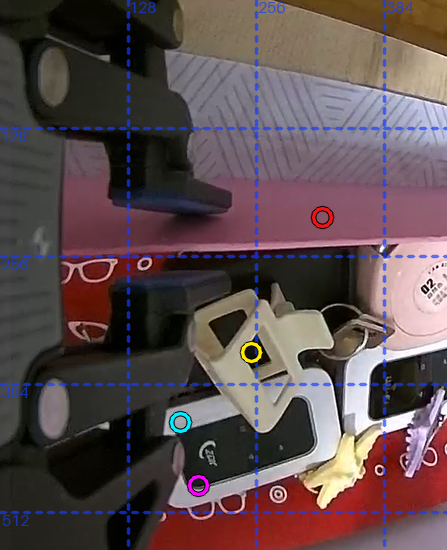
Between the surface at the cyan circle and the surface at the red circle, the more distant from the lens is the surface at the cyan circle.
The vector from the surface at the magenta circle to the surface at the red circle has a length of 16.3 centimeters.
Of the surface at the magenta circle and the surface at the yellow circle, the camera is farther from the surface at the magenta circle.
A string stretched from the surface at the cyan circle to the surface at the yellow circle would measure 5.6 centimeters.
